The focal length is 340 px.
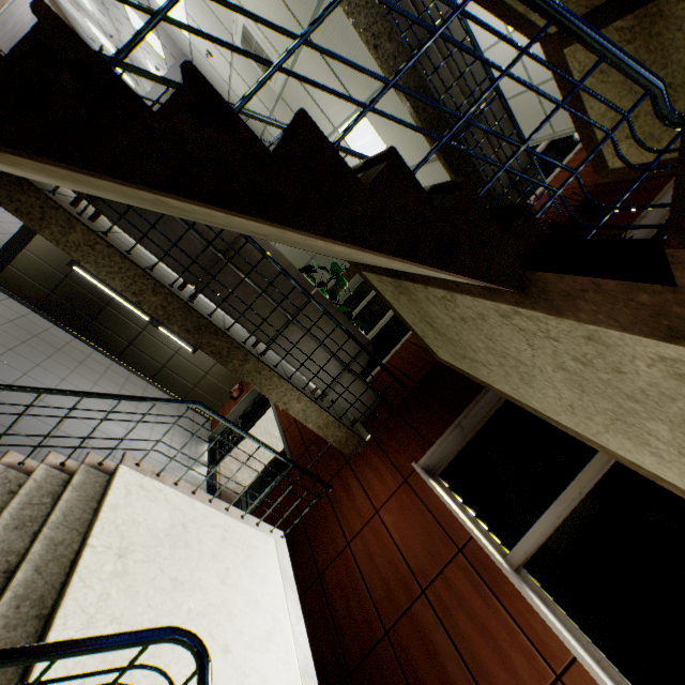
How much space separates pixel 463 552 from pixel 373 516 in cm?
120

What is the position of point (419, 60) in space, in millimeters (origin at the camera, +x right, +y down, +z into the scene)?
(869, -3202, 3889)

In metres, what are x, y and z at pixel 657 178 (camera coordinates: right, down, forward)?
(3.96, -2.06, 4.30)

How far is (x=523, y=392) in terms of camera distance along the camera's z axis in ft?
10.1

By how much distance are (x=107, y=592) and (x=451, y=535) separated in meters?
2.86

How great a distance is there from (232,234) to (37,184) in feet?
5.57

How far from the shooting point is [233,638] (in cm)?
297

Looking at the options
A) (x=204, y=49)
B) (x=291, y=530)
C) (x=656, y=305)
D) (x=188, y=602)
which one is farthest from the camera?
(x=204, y=49)

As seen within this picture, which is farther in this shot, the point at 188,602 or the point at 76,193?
the point at 76,193

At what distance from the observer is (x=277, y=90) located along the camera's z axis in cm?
578

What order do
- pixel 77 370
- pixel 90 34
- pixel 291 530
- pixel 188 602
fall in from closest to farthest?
pixel 188 602, pixel 291 530, pixel 77 370, pixel 90 34

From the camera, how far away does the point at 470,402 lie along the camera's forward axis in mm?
4090

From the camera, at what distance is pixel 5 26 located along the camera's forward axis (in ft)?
40.4

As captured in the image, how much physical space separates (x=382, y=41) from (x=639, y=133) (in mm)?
3266

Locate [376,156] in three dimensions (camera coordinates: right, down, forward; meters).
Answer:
(0.13, -0.71, 1.31)

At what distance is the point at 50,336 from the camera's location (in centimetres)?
782

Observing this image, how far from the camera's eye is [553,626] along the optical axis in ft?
7.56

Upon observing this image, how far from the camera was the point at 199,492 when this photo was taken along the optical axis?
4227 mm

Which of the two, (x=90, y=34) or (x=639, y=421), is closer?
(x=639, y=421)

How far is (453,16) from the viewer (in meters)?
1.26

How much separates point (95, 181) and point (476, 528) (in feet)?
12.6

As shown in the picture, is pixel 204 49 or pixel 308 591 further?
pixel 204 49

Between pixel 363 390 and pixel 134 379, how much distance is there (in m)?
7.05
